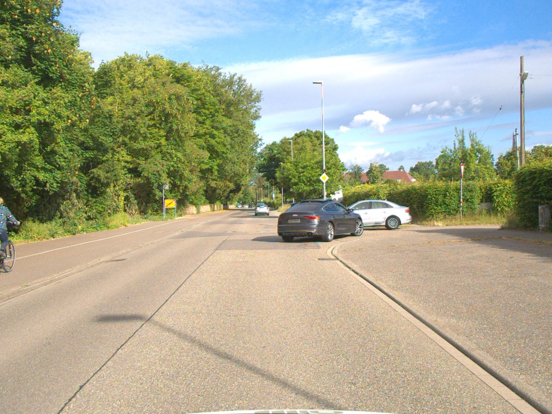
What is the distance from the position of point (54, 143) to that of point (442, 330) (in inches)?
734

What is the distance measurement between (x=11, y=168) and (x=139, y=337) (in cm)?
1466

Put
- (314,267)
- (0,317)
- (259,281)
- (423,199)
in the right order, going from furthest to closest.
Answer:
(423,199) → (314,267) → (259,281) → (0,317)

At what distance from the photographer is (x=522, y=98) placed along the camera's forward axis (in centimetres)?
2901

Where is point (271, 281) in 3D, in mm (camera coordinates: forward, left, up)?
(10714, 87, -1362)

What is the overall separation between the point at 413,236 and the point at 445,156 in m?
23.0

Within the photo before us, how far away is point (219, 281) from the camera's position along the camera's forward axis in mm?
10797

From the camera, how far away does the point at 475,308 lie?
7714 mm

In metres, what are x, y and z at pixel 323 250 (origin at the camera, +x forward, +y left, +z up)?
(16.82, -1.42, -1.26)

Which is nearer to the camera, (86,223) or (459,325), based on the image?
(459,325)

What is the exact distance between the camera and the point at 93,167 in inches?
1253

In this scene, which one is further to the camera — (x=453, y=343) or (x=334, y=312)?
(x=334, y=312)

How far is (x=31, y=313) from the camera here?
8500 mm

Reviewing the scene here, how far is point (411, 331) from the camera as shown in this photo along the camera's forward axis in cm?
667

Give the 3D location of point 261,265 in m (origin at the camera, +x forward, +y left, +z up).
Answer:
(13.44, 0.35, -1.35)

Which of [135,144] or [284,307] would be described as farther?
[135,144]

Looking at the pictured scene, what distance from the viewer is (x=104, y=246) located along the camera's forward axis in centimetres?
2109

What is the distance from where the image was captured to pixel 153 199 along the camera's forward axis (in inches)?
2123

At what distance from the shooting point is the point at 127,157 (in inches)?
1865

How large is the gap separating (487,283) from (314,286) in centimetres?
294

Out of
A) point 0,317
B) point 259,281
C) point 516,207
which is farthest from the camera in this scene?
point 516,207

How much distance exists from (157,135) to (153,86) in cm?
526

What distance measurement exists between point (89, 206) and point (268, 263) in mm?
21367
